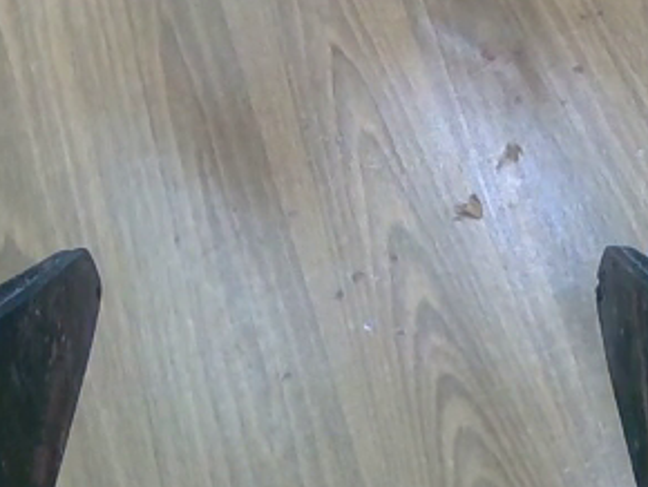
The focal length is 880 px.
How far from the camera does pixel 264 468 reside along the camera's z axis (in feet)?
1.175

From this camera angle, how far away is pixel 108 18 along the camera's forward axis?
43.1 centimetres

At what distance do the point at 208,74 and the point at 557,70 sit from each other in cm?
16.0

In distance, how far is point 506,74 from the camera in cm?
37.6

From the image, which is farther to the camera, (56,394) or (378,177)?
(378,177)

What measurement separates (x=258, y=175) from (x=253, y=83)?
0.045m

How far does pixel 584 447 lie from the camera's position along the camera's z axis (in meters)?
0.332

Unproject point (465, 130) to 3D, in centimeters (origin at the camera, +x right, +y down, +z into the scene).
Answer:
(6.2, -4.9, 37.4)

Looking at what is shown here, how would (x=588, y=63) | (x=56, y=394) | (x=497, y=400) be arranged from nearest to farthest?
(x=56, y=394) → (x=497, y=400) → (x=588, y=63)

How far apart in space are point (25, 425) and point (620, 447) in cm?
25.9

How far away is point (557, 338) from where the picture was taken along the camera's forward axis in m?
0.344

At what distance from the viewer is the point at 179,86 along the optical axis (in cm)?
41.2

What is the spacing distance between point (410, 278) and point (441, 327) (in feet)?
0.079

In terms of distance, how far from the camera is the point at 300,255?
1.237 feet

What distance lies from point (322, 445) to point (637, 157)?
0.173 meters

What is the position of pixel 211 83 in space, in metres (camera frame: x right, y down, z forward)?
(-0.052, -0.075, 0.408)

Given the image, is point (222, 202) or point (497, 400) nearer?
point (497, 400)

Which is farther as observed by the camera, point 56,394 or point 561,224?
point 561,224

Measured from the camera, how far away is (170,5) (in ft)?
1.392

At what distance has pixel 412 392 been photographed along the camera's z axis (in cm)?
35.2

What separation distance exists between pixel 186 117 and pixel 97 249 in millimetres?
71

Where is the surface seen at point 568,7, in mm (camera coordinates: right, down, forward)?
(109, -105, 378)

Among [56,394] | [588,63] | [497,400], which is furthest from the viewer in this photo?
[588,63]
